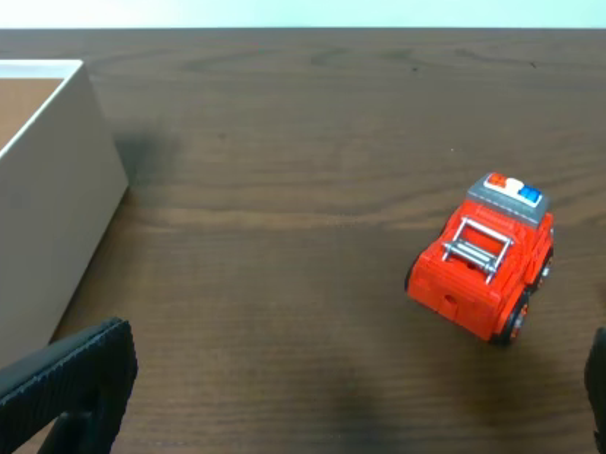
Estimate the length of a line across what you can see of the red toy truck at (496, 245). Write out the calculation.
Real span ≈ 8.2 cm
Opposite edges: (453, 320), (530, 187)
Span in the image = sqrt((530 - 453)^2 + (320 - 187)^2) = 154 px
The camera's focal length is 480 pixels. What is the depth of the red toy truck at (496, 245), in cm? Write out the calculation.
Distance = focal length * real span / span in the image = 480 * 8.2 / 154 = 25.6 cm
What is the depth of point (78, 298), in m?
0.282
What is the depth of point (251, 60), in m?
0.520
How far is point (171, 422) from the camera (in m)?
0.227
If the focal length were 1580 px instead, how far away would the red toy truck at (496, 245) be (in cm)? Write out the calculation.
Distance = focal length * real span / span in the image = 1580 * 8.2 / 154 = 84.1 cm
